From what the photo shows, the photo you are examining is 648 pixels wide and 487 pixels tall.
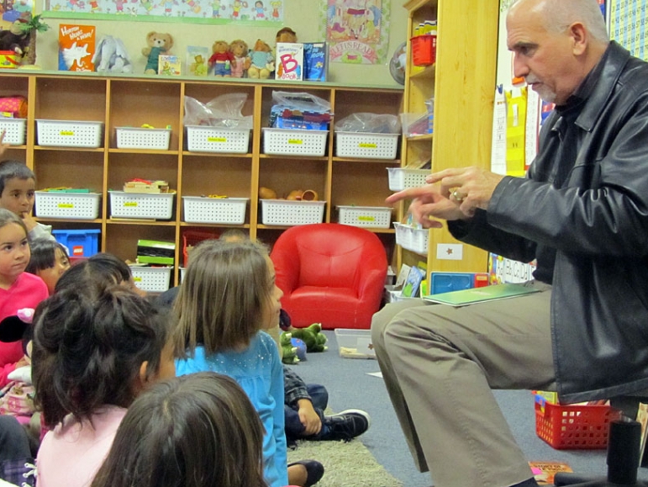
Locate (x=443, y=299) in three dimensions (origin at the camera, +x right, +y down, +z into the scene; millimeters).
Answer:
(267, 124, 1960)

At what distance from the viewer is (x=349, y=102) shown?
6.30m

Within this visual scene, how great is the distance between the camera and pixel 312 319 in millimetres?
5233

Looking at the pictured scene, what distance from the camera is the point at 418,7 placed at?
5336 millimetres

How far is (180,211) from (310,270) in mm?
1099

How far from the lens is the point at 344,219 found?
5.98 metres

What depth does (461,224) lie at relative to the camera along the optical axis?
6.84 ft

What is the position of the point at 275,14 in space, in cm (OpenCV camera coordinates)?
(-35, -165, 630)

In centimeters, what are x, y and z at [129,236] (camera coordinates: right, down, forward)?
(-140, -5, 626)

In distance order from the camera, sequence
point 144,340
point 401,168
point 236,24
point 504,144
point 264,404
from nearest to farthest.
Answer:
point 144,340
point 264,404
point 504,144
point 401,168
point 236,24

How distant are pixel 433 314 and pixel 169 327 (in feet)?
1.83

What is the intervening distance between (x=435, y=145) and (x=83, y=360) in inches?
139

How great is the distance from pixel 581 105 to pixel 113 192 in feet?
14.2

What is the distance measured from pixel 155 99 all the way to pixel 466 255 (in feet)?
8.84

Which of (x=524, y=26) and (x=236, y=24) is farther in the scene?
(x=236, y=24)

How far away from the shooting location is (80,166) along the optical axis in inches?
245

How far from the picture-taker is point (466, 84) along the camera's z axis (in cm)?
476

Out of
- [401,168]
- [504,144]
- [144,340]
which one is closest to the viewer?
[144,340]

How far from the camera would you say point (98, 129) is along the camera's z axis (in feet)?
19.2

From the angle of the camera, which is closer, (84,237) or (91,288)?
(91,288)

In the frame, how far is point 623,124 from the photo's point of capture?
179cm

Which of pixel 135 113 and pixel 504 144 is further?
pixel 135 113

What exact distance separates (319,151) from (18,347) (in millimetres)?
3426
